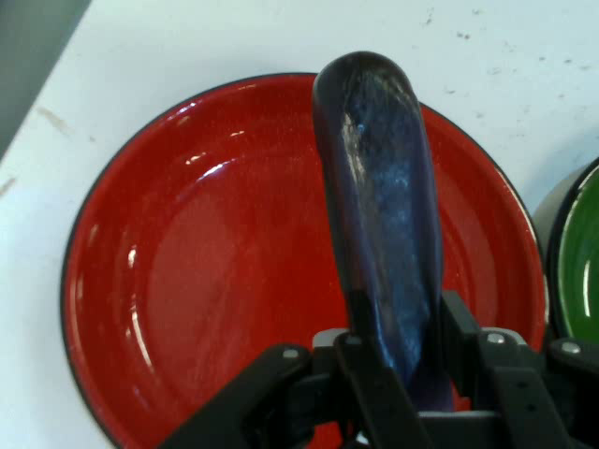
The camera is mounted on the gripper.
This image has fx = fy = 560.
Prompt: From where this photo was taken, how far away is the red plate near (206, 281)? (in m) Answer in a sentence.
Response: It's about 0.314 meters away.

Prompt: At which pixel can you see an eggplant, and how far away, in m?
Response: (383, 225), 0.169 meters

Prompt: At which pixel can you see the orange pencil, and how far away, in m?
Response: This image doesn't seem to have an orange pencil in it.

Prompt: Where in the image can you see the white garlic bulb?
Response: No white garlic bulb in view, so I can't say.

